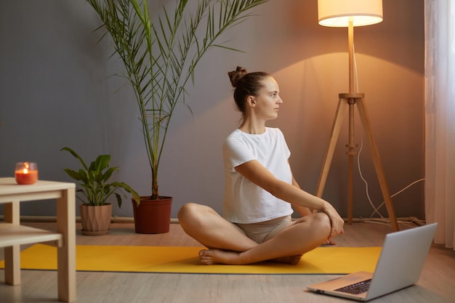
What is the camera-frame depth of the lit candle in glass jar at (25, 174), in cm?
227.5
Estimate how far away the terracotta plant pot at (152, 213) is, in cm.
384.4
